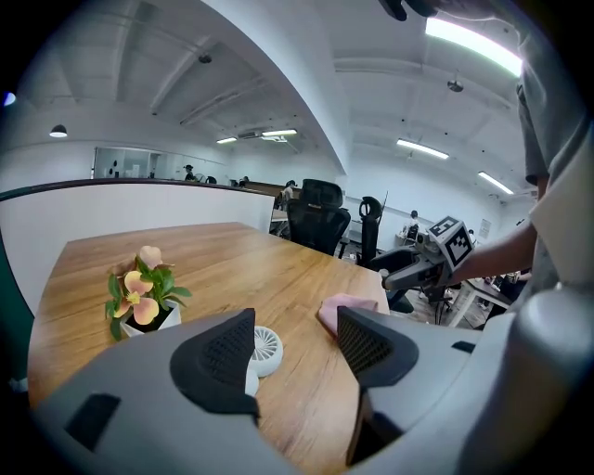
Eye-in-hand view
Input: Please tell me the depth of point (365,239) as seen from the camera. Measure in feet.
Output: 3.5ft
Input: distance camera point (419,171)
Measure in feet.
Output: 10.2ft
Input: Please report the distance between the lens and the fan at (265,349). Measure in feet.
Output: 0.5ft
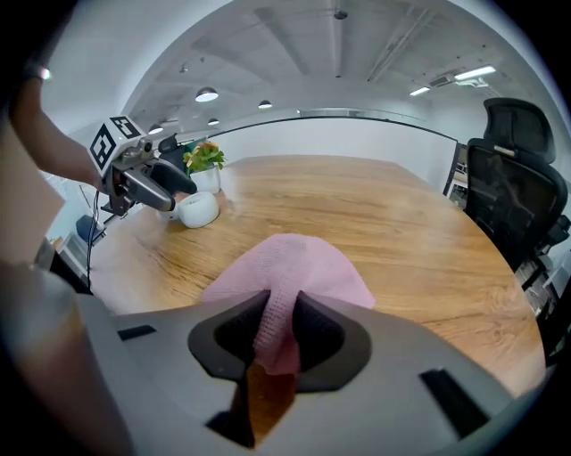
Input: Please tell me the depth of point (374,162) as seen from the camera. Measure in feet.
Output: 2.0ft
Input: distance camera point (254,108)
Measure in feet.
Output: 14.6ft
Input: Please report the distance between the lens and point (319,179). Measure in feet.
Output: 1.2ft
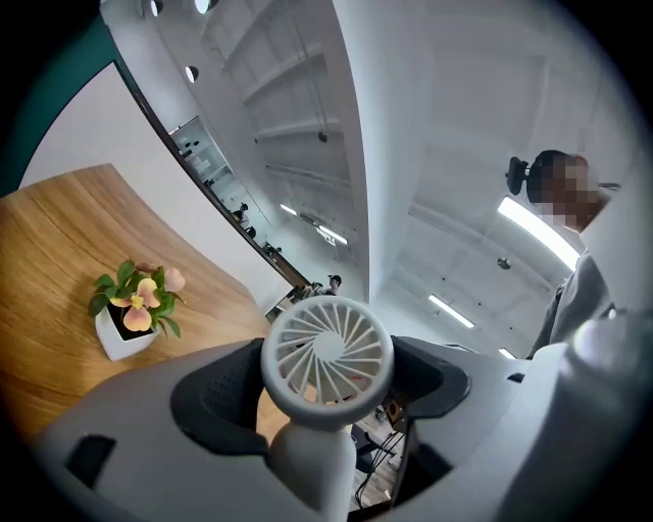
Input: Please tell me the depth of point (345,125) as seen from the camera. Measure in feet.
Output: 3.5ft
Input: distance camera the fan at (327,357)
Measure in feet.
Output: 0.3ft
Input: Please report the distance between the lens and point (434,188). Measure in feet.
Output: 7.1ft
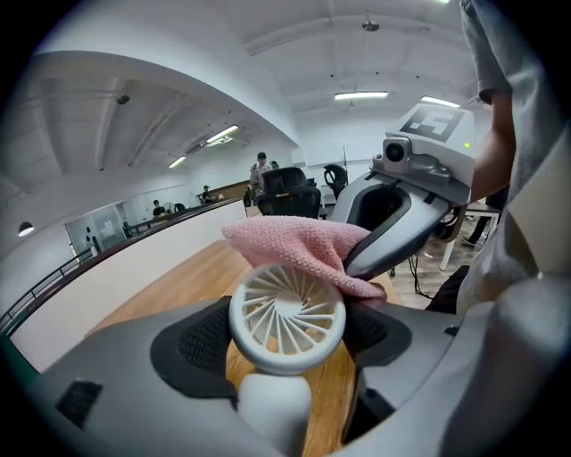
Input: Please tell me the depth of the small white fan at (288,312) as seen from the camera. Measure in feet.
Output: 0.2ft
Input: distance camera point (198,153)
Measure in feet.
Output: 14.8ft
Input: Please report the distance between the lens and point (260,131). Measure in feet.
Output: 12.6ft
